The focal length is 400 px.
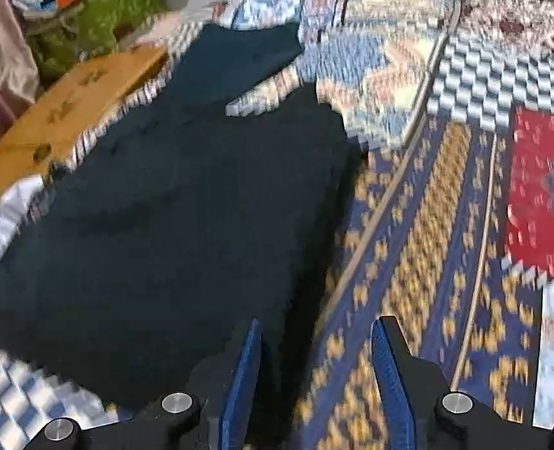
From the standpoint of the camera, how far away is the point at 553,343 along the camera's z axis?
0.621 ft

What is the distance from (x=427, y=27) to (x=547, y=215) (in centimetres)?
36.5

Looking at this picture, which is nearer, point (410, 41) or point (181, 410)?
point (181, 410)

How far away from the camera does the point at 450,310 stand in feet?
0.646

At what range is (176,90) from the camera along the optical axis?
0.556 metres

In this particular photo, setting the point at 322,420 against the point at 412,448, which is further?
the point at 322,420

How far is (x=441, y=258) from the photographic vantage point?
224 mm

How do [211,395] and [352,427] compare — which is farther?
[352,427]

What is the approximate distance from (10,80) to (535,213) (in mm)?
1935

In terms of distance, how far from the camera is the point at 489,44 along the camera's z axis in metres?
0.398

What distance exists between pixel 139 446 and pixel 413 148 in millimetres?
309

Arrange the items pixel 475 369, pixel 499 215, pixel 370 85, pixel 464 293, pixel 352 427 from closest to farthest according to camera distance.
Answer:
pixel 352 427 < pixel 475 369 < pixel 464 293 < pixel 499 215 < pixel 370 85

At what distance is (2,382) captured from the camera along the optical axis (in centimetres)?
17.2

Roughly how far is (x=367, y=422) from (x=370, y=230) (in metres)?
0.122

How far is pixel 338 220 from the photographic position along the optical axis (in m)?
0.240

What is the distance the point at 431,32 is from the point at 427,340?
0.395 m

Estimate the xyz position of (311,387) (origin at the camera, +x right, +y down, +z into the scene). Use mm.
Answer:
(14, 71, 162)

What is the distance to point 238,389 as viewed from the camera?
0.082 m

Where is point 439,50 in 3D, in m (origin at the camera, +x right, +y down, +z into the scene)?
(0.179, -0.199, 0.391)

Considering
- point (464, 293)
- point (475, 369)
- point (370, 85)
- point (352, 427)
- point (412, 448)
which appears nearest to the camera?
point (412, 448)

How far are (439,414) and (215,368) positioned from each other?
51 mm

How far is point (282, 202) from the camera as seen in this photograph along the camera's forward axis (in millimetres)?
235

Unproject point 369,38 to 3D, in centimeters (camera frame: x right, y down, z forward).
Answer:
(10.5, -22.3, 42.6)
